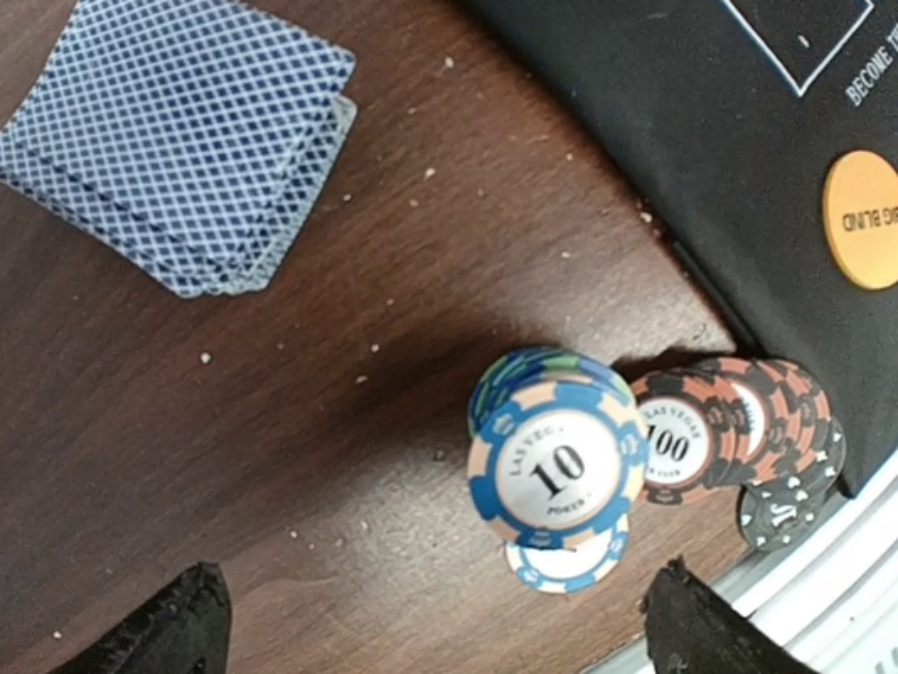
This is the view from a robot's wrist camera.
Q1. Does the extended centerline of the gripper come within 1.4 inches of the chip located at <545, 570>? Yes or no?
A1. No.

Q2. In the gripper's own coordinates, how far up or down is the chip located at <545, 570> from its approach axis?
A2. Down: 2.3 inches.

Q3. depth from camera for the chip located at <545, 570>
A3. 6.5 inches.

